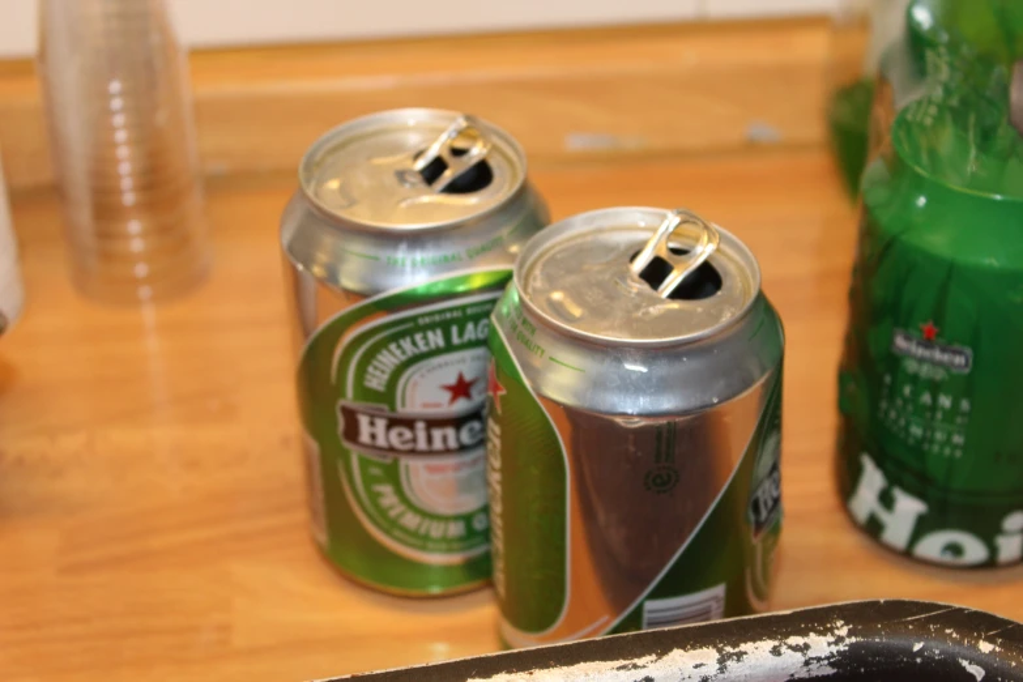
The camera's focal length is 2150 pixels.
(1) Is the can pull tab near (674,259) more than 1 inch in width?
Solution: No
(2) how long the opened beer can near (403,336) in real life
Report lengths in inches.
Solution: Approx. 4.5 inches
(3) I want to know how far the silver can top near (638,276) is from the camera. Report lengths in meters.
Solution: Approx. 0.485 meters
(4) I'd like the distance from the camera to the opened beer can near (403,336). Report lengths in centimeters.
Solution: Approx. 49.6 centimeters
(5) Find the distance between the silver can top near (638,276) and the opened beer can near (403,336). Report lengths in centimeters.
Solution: Approx. 5.6 centimeters
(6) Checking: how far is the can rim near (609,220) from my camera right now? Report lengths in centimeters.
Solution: Approx. 50.7 centimeters
